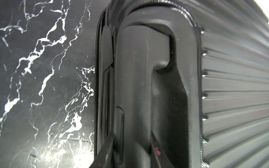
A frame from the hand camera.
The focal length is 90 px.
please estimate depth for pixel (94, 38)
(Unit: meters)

Approx. 0.256 m

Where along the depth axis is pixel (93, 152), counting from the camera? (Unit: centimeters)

Approx. 23.8 cm

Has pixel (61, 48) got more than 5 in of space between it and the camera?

Yes

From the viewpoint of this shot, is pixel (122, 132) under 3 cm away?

No

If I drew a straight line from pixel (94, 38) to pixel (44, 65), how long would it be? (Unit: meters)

Approx. 0.129 m

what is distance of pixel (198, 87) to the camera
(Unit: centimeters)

Approx. 8.6 cm

